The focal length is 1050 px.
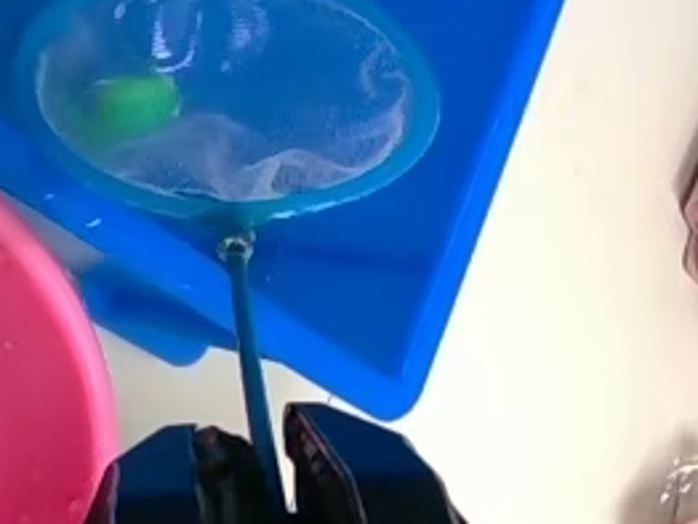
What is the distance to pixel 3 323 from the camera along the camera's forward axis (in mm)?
171

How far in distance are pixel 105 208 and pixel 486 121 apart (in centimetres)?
11.2

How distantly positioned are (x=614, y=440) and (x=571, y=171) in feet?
0.465

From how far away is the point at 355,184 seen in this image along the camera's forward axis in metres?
0.183

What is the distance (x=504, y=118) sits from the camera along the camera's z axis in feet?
0.875

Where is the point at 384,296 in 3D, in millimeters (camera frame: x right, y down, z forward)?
(8, 9, 253)

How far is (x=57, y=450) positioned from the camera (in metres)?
0.174

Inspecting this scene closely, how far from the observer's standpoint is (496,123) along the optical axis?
0.264 m

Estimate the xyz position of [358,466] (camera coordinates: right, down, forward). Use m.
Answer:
(0.001, 0.015, 0.075)

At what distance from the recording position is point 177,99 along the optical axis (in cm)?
18.3

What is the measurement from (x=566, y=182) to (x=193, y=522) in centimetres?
40.4

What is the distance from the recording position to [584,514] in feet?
1.664

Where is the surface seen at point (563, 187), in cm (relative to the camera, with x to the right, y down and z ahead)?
(8.7, -3.0, 45.5)

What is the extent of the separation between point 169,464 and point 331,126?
119mm

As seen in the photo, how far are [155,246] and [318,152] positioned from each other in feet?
0.113

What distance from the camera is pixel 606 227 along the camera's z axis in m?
0.488

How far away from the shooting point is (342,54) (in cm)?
19.7
